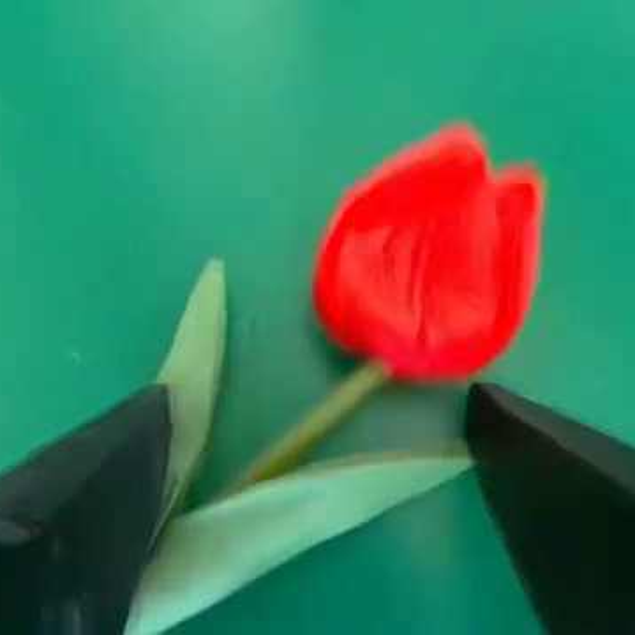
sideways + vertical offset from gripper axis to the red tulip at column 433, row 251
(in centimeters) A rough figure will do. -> 2cm right, 3cm up
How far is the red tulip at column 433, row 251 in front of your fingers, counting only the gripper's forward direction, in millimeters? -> 12mm
